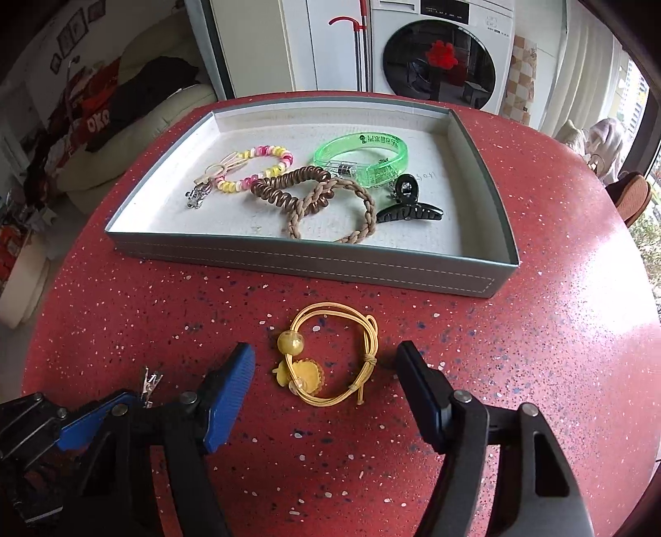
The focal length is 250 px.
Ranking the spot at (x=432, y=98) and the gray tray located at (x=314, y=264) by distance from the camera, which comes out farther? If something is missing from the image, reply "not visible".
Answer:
the spot at (x=432, y=98)
